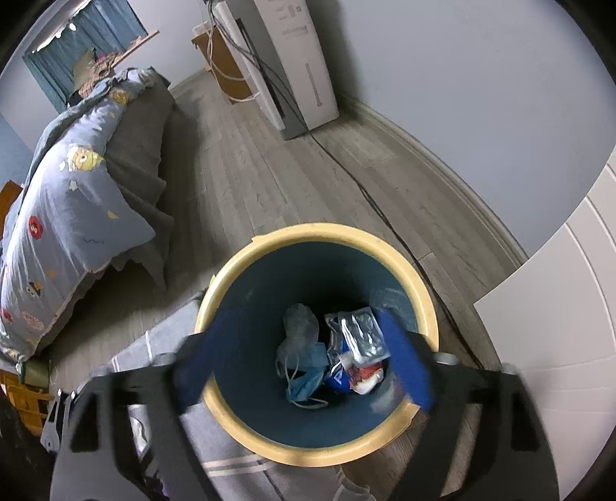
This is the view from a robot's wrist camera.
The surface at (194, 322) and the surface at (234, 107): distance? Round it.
125 centimetres
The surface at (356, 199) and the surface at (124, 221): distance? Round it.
59 centimetres
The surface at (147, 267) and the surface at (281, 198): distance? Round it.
46 centimetres
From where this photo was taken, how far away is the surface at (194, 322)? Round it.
29 centimetres
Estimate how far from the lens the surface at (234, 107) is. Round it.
111 centimetres
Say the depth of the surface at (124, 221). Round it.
45 centimetres
